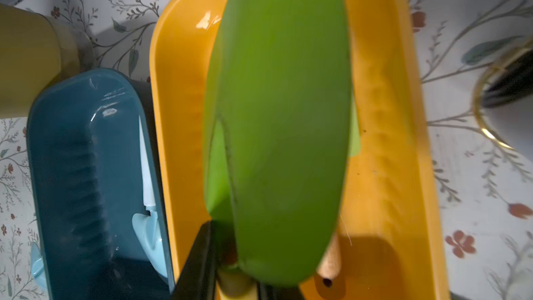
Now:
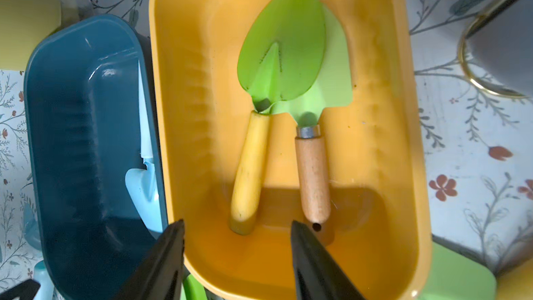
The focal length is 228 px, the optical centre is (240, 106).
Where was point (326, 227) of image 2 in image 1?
[337, 281]
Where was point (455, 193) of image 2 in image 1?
[474, 250]
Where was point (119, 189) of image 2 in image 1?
[125, 231]
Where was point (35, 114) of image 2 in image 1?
[38, 160]
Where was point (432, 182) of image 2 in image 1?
[448, 238]
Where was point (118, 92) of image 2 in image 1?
[119, 131]
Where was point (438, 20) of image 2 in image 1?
[449, 70]
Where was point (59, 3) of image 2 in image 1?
[58, 50]
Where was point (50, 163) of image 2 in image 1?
[55, 210]
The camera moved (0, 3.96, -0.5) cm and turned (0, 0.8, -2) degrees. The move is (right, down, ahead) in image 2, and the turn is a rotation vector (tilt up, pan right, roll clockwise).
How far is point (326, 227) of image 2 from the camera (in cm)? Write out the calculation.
In image 1: (337, 281)
Lens distortion: small, but non-square pixels can throw off triangulation
Depth ≈ 17.7 cm
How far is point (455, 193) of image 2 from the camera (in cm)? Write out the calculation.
In image 1: (474, 250)
Lens distortion: small, but non-square pixels can throw off triangulation
Depth ≈ 16.4 cm
